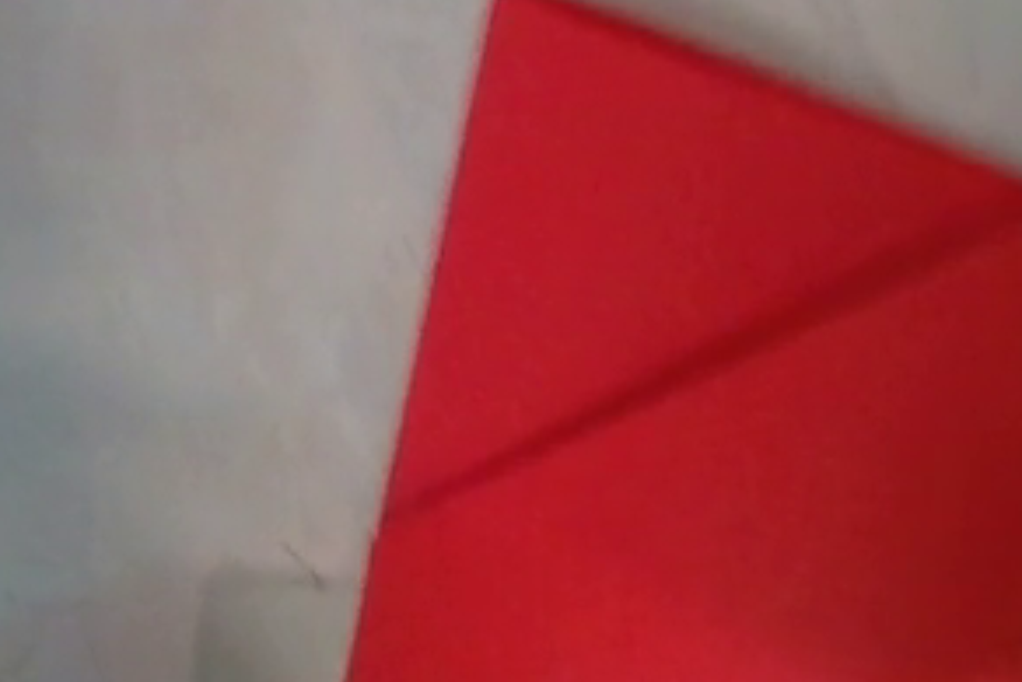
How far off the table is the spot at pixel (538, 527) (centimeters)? 0.0
